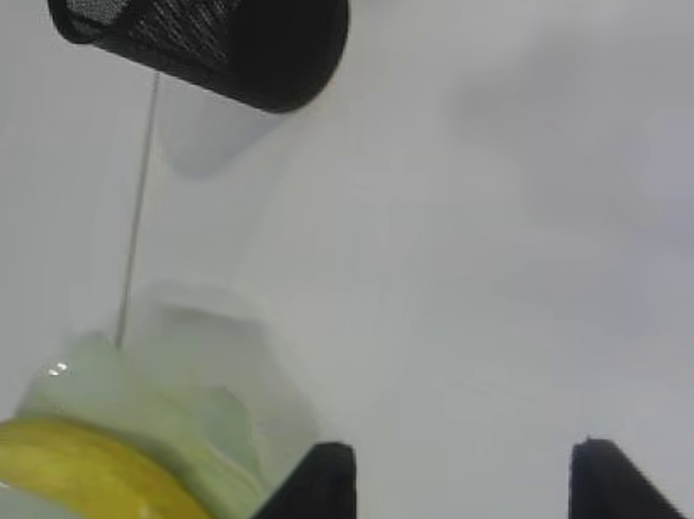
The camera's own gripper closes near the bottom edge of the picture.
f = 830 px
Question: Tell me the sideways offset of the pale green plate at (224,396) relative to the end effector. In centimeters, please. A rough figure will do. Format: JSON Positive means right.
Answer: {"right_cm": -11}

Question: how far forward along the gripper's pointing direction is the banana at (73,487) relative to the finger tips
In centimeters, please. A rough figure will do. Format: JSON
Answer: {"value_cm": 24}

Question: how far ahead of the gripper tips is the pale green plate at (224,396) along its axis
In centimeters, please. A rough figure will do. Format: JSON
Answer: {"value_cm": 27}

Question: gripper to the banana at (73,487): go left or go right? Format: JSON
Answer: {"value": "left"}

